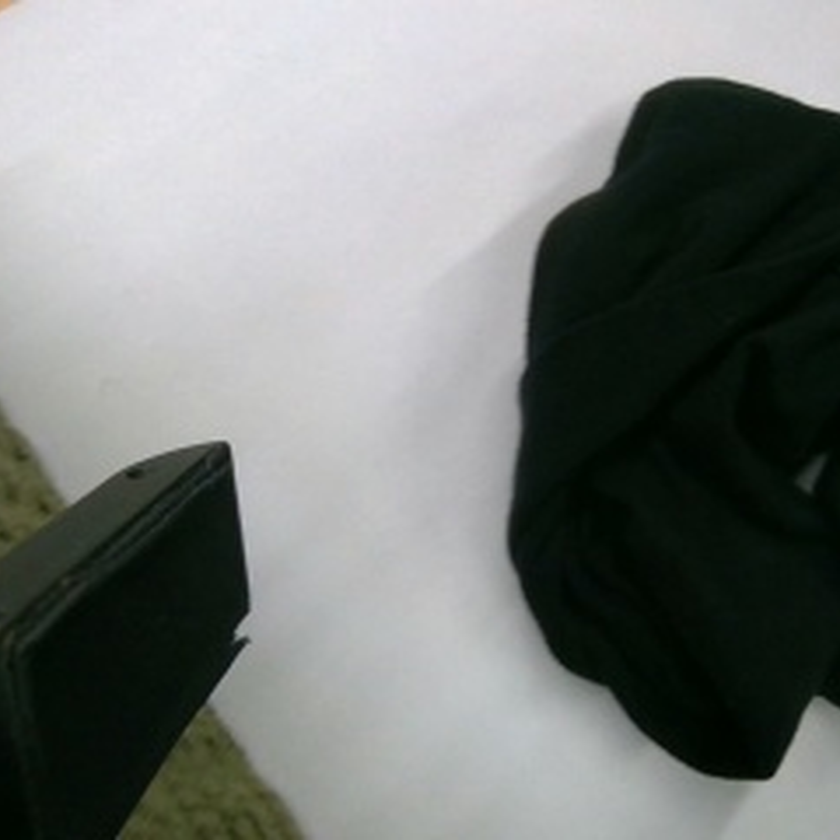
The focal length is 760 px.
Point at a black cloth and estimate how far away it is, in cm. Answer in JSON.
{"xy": [754, 341], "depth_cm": 18.4}
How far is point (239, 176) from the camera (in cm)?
29.5
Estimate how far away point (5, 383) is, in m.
0.259
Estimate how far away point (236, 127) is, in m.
0.304
